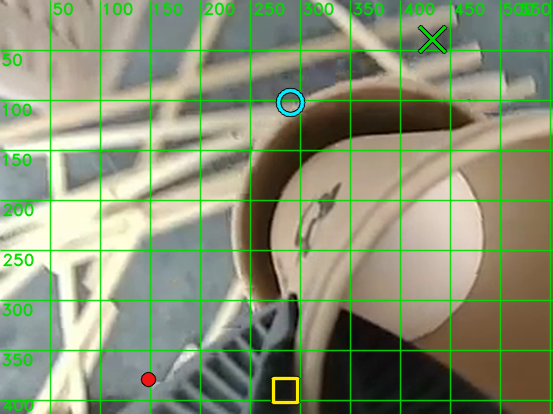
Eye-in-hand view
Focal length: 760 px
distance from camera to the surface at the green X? roughly 28.4 centimetres
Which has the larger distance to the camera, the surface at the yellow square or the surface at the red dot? the surface at the red dot
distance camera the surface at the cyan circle roughly 29.8 centimetres
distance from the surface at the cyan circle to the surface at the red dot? roughly 12.1 centimetres
